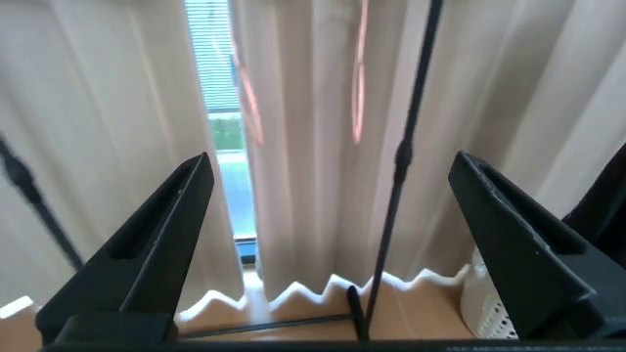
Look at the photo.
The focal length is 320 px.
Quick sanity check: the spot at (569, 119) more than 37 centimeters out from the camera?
yes

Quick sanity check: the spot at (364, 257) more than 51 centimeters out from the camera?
yes

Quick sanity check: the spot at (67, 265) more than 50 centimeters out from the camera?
yes

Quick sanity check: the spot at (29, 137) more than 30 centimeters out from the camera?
yes

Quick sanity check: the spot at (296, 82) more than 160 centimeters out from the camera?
no

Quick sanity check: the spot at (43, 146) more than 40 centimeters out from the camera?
yes

